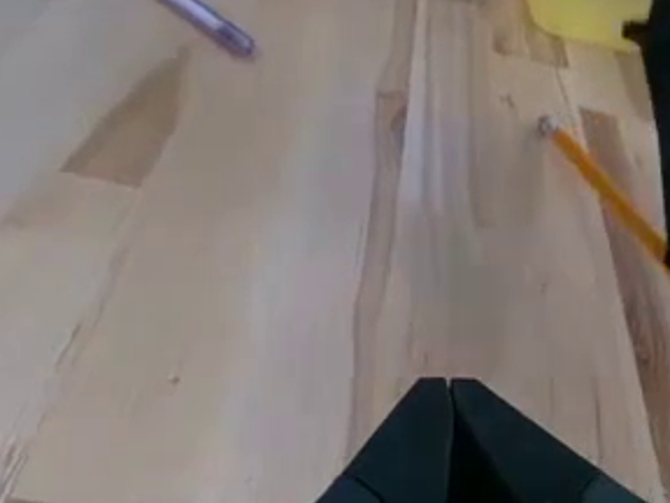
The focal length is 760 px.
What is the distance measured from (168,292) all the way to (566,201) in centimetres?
17.1

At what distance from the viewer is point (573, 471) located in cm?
7.3

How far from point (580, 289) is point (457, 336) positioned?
59 mm

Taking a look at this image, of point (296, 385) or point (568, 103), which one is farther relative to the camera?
point (568, 103)

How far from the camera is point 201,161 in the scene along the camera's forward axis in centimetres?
29.8

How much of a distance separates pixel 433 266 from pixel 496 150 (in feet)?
0.294

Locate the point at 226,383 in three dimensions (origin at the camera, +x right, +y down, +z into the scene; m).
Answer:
(-0.031, 0.039, 0.222)

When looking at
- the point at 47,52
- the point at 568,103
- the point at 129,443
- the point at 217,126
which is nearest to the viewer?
the point at 129,443

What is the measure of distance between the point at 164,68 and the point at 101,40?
3.5 centimetres

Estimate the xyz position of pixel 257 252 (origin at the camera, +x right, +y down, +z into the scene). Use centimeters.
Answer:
(-2.6, 0.1, 26.4)

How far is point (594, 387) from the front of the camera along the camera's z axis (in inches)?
9.45

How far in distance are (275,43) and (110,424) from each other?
0.230 meters

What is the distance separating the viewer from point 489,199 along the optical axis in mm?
309

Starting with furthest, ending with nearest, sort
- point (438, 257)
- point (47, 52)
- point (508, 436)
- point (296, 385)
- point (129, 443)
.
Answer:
point (47, 52) > point (438, 257) > point (296, 385) > point (129, 443) > point (508, 436)

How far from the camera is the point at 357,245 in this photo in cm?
27.5

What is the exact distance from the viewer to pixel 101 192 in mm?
276

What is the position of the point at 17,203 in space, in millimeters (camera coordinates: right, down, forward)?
(-108, -16, 266)

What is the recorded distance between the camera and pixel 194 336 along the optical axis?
0.233 meters

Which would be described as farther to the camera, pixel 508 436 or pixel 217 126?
pixel 217 126

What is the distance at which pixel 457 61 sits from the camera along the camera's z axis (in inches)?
15.52

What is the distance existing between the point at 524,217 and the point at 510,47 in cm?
15.4

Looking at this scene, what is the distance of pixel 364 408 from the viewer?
221mm
